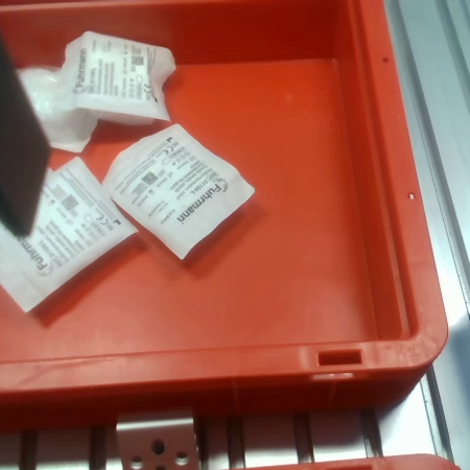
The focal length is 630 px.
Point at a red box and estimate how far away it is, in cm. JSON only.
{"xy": [307, 307], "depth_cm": 41.1}
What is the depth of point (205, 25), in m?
0.474
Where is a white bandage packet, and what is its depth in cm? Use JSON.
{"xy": [167, 182], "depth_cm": 41.8}
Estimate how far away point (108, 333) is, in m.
0.399
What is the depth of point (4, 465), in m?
0.364
